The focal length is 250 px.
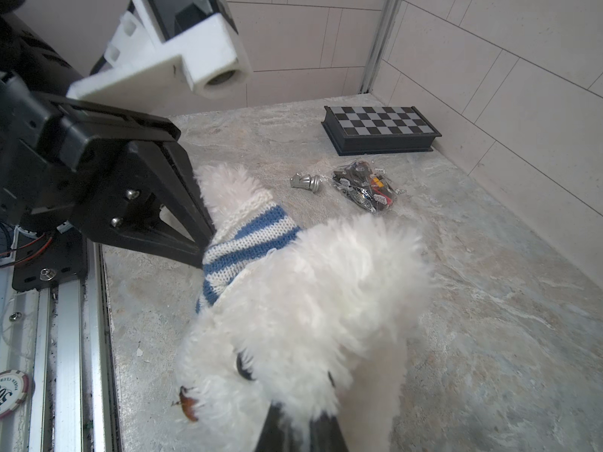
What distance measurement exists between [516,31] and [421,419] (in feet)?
2.086

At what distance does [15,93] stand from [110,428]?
26.8 centimetres

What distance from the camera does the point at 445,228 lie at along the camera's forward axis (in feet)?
1.552

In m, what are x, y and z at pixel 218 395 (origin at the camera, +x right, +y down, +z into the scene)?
(-0.034, 0.064, 0.097)

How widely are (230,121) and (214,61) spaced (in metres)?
0.487

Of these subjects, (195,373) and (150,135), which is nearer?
(195,373)

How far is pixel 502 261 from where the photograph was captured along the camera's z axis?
445 mm

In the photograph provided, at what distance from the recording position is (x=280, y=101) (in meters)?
0.741

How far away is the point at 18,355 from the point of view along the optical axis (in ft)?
0.811

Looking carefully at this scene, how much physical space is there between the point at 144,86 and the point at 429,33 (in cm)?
72.2

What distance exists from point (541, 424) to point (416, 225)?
0.945ft

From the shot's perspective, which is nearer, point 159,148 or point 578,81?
point 159,148

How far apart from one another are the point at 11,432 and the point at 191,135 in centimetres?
47.2

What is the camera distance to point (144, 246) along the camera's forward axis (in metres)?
0.156

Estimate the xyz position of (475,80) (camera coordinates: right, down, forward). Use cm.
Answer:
(36.9, -28.9, 57.6)

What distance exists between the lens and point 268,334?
8.4 centimetres

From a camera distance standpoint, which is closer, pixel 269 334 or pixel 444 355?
pixel 269 334

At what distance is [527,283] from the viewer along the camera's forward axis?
0.423 metres

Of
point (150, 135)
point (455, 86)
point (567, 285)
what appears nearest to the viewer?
point (150, 135)

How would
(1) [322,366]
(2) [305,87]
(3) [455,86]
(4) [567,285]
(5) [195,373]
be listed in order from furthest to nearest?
(2) [305,87] > (3) [455,86] > (4) [567,285] > (5) [195,373] > (1) [322,366]

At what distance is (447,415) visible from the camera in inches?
11.08

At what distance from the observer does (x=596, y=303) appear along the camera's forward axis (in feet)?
1.380

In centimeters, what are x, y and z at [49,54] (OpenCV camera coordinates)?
(-14.3, -9.1, 14.7)
